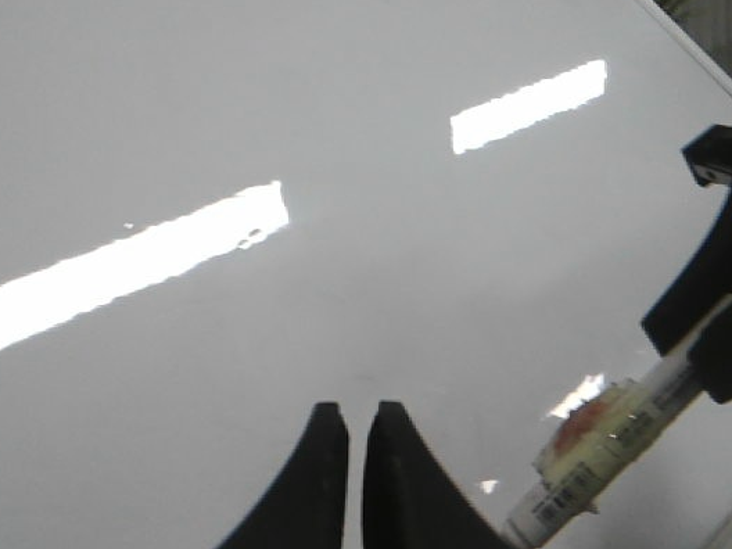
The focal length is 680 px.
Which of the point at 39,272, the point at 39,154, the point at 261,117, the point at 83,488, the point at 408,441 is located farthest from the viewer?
the point at 261,117

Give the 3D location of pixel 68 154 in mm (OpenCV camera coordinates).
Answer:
(-141, -57, 323)

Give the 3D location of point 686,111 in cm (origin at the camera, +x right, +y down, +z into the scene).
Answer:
(26.5, -13.5, 57.1)

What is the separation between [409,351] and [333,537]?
0.877ft

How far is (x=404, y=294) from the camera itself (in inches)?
14.15

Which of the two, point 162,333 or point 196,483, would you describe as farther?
point 162,333

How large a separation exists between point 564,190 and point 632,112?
5.17 inches

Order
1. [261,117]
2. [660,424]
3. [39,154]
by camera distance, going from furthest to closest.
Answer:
[261,117] → [39,154] → [660,424]

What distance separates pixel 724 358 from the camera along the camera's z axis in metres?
0.209

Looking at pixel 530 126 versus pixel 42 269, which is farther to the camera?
pixel 530 126

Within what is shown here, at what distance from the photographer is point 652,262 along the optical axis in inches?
17.87

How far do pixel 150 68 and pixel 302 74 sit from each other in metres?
0.092

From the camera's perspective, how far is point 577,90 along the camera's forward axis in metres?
0.524

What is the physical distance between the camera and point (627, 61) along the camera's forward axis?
575 millimetres

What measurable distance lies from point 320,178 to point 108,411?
16.9 centimetres

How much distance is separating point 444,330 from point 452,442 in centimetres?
5.9

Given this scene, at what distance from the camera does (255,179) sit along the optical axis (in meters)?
0.360

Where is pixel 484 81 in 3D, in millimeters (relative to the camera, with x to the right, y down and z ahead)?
(84, -138, 485)

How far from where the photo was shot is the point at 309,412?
0.306 metres

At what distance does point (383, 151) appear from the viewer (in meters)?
0.408

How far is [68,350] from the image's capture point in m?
0.280

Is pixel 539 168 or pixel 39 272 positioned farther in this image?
pixel 539 168

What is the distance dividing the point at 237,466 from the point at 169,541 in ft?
0.123
